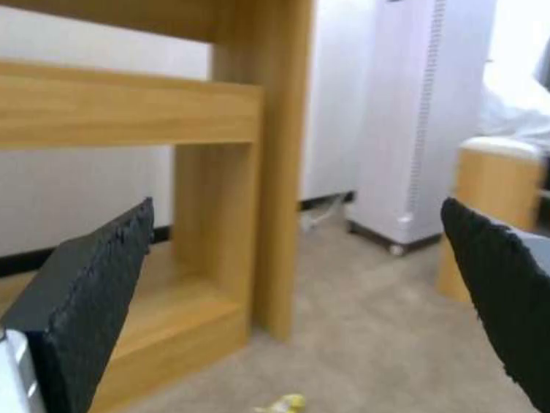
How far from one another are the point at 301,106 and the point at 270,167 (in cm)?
13.5

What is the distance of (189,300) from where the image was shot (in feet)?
2.80

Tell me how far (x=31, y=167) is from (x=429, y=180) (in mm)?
1421

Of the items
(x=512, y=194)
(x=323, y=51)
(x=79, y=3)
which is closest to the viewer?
(x=79, y=3)

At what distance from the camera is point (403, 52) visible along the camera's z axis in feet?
4.64

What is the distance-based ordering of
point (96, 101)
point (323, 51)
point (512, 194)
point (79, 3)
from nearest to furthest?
1. point (96, 101)
2. point (79, 3)
3. point (512, 194)
4. point (323, 51)

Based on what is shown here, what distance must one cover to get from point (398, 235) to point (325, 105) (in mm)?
670

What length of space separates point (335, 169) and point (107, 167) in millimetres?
1231

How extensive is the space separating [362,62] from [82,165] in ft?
4.84

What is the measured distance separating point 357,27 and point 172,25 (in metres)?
1.27

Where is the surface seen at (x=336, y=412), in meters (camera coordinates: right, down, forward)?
(0.129, 0.325, 0.747)

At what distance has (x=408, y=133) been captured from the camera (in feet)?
4.65

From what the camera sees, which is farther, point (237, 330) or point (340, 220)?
point (340, 220)

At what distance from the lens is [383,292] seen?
1212 millimetres

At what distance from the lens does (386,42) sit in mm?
1471

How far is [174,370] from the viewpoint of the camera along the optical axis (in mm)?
759

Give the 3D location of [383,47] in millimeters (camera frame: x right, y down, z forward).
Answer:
(450, -493, 1481)

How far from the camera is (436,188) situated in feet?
4.99

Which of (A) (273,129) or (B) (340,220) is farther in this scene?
(B) (340,220)

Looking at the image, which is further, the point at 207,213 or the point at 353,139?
the point at 353,139

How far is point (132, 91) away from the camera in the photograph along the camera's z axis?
586mm

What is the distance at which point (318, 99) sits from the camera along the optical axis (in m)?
1.83

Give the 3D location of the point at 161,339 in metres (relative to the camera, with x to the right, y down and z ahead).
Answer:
(-0.231, 0.203, 0.723)
